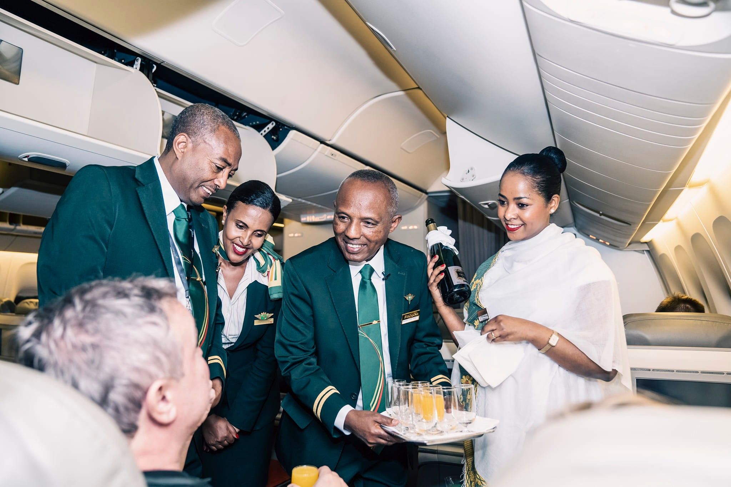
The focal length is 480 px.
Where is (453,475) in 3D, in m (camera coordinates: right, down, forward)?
(0.50, 1.32, 2.73)

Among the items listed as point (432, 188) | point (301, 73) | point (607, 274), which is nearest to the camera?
point (607, 274)

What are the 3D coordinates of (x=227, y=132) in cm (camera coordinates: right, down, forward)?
(-58, -47, 204)

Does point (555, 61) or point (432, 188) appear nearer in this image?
point (555, 61)

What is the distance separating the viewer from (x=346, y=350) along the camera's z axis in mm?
2004

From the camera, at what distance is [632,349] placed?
2361 mm

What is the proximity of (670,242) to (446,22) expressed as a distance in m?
4.66

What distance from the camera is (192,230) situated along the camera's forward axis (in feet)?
6.13

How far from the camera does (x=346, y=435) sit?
182cm

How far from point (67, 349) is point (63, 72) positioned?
93.9 inches

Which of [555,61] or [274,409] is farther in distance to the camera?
[274,409]

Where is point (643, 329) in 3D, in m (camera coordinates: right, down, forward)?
(1.50, 0.47, 2.59)

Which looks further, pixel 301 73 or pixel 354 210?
pixel 301 73

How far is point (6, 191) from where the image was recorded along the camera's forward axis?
3.31 m

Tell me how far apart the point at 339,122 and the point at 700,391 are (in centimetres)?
302

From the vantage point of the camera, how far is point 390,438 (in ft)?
5.23

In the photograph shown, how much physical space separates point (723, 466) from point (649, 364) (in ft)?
6.71

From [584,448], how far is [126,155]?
259 centimetres

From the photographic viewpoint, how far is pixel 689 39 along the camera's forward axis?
4.43 ft

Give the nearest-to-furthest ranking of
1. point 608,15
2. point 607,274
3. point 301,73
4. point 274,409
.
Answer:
1. point 608,15
2. point 607,274
3. point 274,409
4. point 301,73

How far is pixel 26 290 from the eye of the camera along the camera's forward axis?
4445mm

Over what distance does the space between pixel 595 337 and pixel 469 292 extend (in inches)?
24.8

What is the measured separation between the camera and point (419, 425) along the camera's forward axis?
5.22 feet
